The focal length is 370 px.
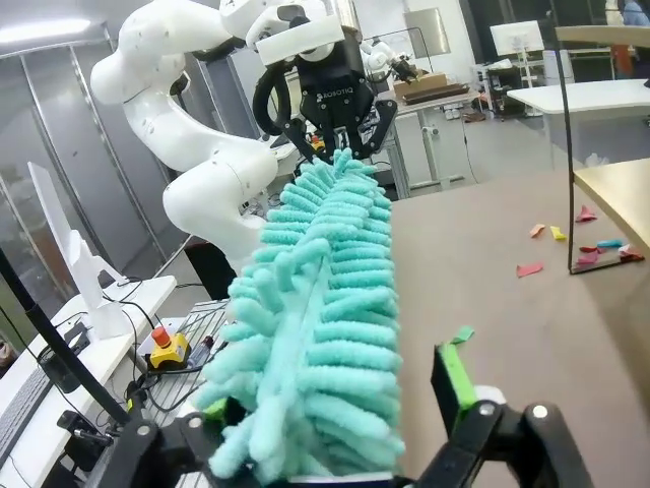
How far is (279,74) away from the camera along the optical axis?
1.225 feet

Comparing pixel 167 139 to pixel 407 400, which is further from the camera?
pixel 167 139

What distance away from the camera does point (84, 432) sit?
542 millimetres

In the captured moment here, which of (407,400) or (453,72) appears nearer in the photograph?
(407,400)

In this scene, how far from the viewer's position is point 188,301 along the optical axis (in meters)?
2.842

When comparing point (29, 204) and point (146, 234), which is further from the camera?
point (146, 234)

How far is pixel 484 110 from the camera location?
506.1 cm

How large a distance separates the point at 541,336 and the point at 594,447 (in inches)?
6.63

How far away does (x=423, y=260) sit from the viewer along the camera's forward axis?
0.622 meters

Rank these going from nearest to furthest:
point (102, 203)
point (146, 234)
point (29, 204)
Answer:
point (29, 204)
point (102, 203)
point (146, 234)

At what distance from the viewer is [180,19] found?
495mm

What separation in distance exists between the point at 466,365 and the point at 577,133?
348.5 cm

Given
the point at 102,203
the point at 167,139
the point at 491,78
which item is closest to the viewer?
the point at 167,139

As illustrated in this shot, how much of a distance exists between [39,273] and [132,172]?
5.024 feet

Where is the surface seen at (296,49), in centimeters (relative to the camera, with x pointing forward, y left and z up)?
(28.3, 2.6, 17.6)

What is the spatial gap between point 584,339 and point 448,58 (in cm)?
615.1

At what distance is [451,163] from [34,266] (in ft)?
12.402

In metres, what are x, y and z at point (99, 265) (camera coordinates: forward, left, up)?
(0.933, 0.667, -0.040)

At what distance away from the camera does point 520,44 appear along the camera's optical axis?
4.132m

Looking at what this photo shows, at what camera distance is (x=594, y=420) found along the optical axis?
269 mm

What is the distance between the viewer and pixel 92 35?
2.596m

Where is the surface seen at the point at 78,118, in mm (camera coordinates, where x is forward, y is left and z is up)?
(2599, 2219, 1200)

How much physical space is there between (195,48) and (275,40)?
1.197 ft
